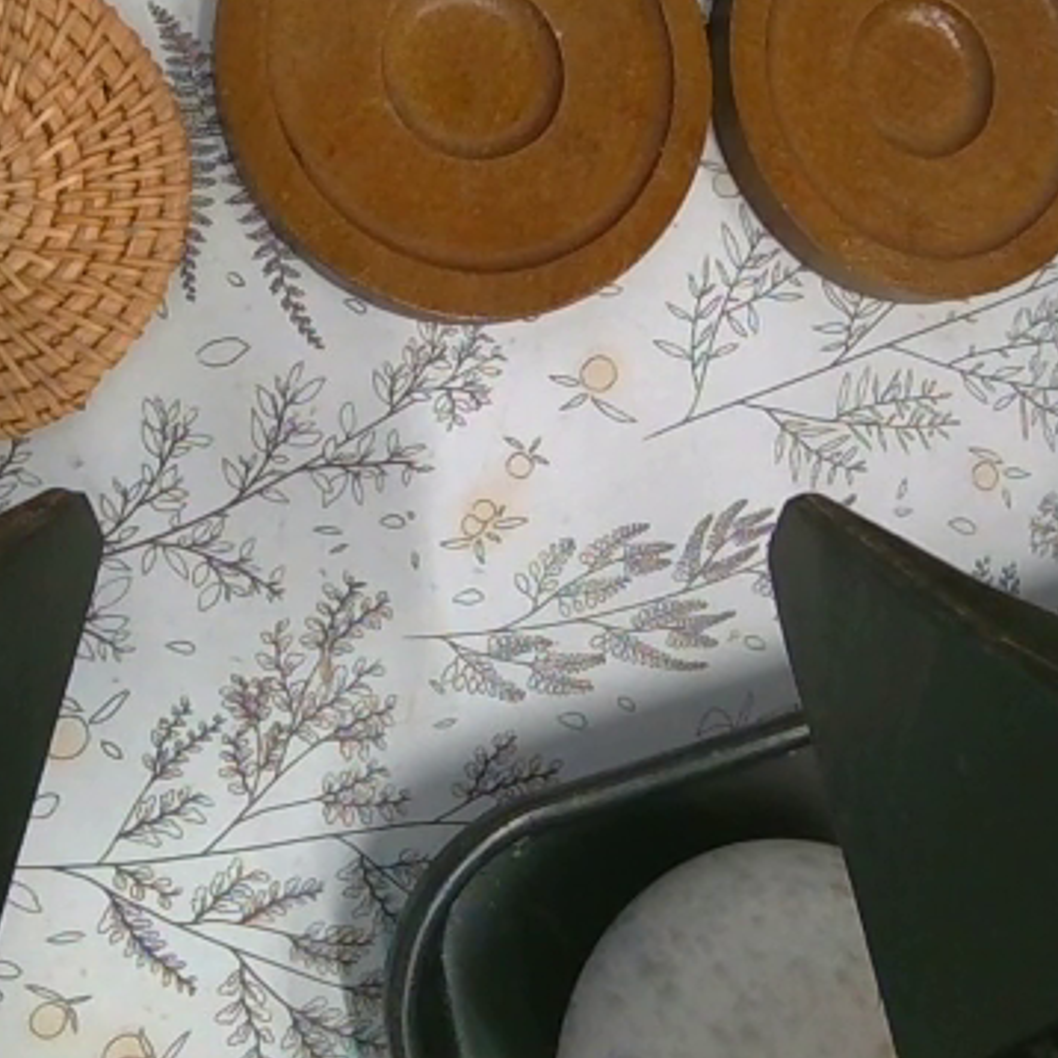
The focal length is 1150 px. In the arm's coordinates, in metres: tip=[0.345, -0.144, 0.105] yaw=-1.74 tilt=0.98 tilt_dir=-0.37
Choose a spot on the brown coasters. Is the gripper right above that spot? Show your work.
Brown coasters: pixel (468, 63)
Where the gripper would land: (307, 495)
Gap right in the image ≈ 0.032 m
Gap up in the image ≈ 0.093 m
Image right, in the arm's axes = (cos(yaw), sin(yaw)) = (cos(-1.74), sin(-1.74)) = (-0.168, -0.986)
Image up, in the arm's axes = (-sin(yaw), cos(yaw)) = (0.986, -0.168)
Move = gap right × image right + gap up × image up = 0.032 × (-0.168, -0.986) + 0.093 × (0.986, -0.168) = (0.086, -0.047) m
New position = tip + move = (0.345, -0.144) + (0.086, -0.047) = (0.431, -0.191) m
Distance to move = √(0.086² + (-0.047)²) = 0.098 m
Lined up (within 0.02 m)? 0.098 ≥ 0.02, so no
